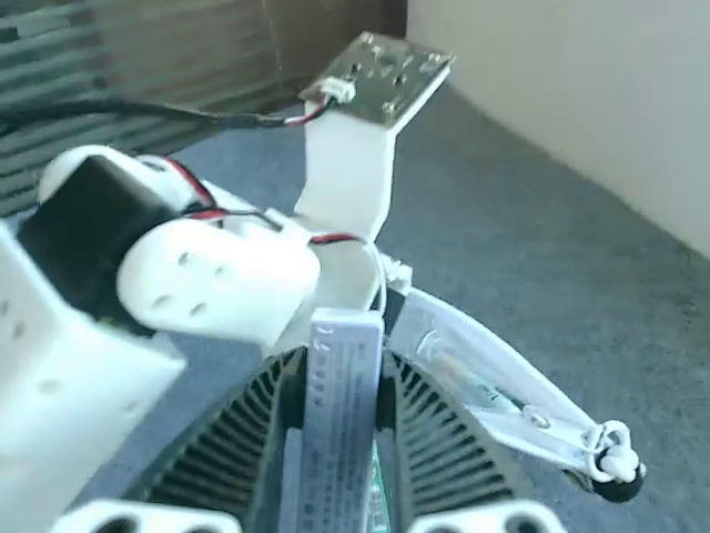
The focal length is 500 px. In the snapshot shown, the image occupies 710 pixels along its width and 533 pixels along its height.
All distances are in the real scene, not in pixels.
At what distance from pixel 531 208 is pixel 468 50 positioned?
9.67 inches

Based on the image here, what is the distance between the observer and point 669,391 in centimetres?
39.2

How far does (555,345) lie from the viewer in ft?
1.386

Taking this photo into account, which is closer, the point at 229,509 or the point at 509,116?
the point at 229,509

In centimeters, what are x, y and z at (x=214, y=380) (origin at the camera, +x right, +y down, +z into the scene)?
(-12.7, 9.4, 41.5)

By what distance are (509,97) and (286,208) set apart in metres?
0.307

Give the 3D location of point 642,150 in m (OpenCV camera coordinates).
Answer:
(0.270, -0.115, 0.494)

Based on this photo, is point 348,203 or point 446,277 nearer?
point 348,203

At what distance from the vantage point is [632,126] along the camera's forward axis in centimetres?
49.1

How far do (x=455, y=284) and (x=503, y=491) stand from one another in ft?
1.288

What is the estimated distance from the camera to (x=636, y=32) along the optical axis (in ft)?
1.464

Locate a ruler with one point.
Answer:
(333,468)

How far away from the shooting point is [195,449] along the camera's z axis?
89 mm

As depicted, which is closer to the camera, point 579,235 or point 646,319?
point 646,319

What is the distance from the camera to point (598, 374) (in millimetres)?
403

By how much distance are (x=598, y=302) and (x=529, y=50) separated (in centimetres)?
29.5

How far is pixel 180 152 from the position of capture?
627mm

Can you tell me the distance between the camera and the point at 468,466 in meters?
0.087
